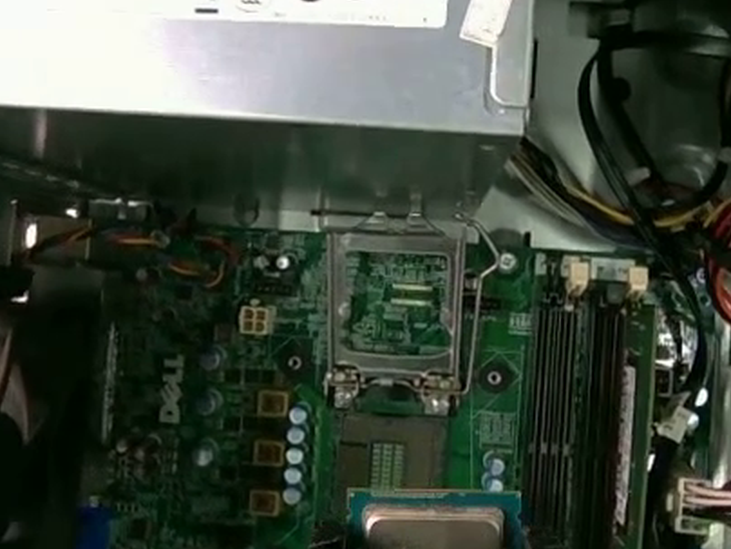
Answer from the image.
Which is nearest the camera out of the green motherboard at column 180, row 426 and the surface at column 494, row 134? the surface at column 494, row 134
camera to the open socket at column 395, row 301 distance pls roughly 270 mm
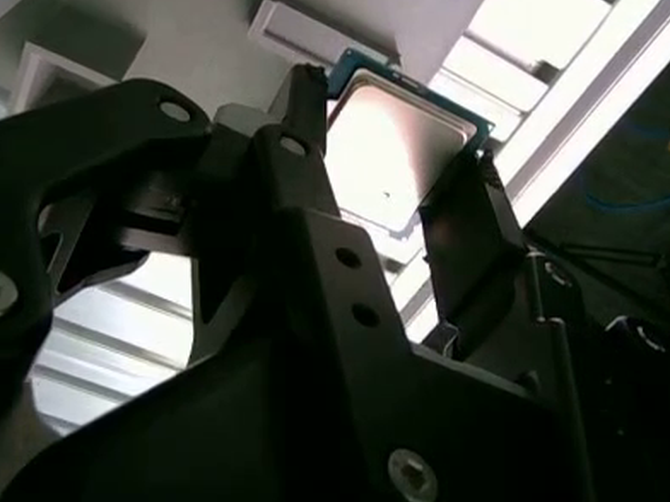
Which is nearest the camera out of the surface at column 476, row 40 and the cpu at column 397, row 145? the cpu at column 397, row 145
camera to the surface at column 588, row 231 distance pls roughly 1396 mm
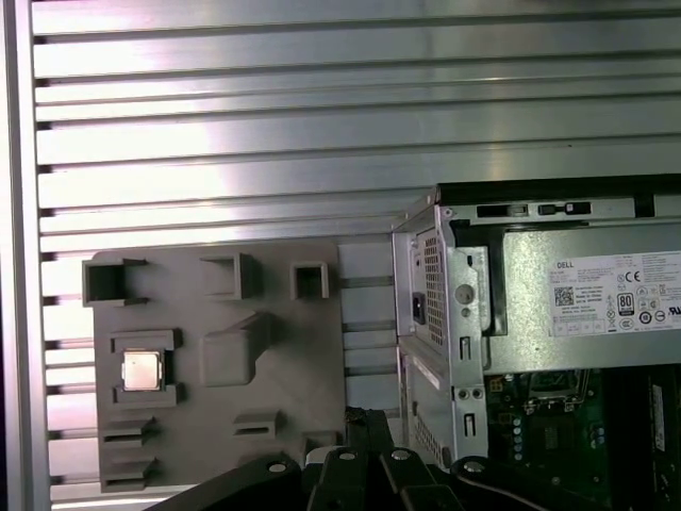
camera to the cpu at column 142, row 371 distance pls roughly 356 mm
